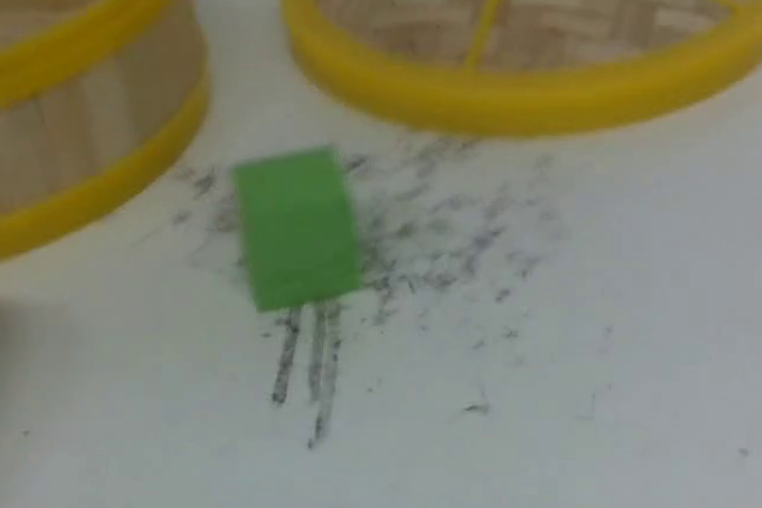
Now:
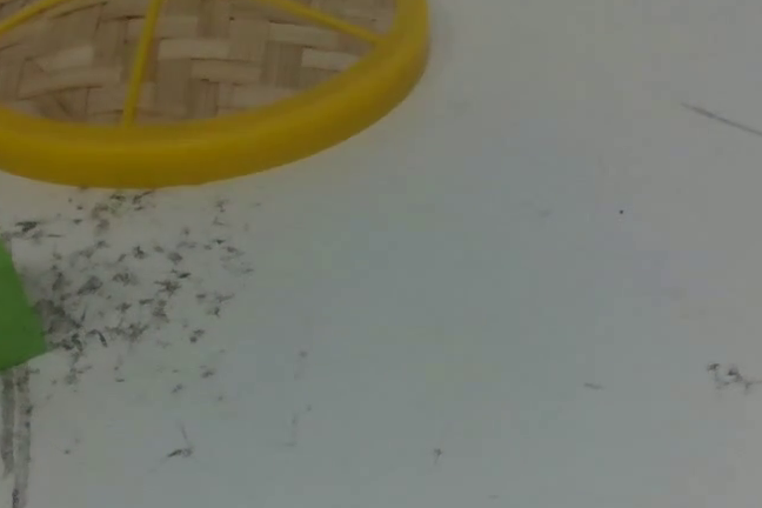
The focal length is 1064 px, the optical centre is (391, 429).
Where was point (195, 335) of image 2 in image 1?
[501, 295]
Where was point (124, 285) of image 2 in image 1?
[437, 234]
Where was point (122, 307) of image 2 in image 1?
[433, 256]
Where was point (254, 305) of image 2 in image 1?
[567, 271]
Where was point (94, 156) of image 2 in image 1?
[429, 99]
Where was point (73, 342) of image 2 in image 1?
[383, 284]
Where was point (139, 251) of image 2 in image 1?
[456, 201]
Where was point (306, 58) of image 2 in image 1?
[658, 19]
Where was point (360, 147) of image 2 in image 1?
[699, 120]
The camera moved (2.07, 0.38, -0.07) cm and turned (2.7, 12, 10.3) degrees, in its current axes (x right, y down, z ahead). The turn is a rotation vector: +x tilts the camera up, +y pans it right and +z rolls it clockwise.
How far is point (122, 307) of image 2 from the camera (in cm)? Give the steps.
Same point in image 1: (433, 256)
Lens distortion: small
With the camera's turn undone = (433, 256) rotated by (-2.7, -12, -10.3) degrees = (182, 320)
Disparity in x = 182 - 122 = 60 px
Pixels from centre = 182 - 391 = -209 px
Depth = (focal length * move right - pixels from centre * move ahead) / disparity = (1064 * 2.07 - (-209) * (-0.07)) / 60 = (2202.48 - 14.63) / 60 = 2187.85 / 60 = 36.5 cm
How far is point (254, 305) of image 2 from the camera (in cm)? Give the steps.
Same point in image 1: (567, 271)
Lens distortion: small
With the camera's turn undone = (567, 271) rotated by (-2.7, -12, -10.3) degrees = (317, 315)
Disparity in x = 317 - 254 = 63 px
Pixels from centre = 317 - 391 = -74 px
Depth = (focal length * move right - pixels from centre * move ahead) / disparity = (1064 * 2.07 - (-74) * (-0.07)) / 63 = (2202.48 - 5.18) / 63 = 2197.3 / 63 = 34.9 cm
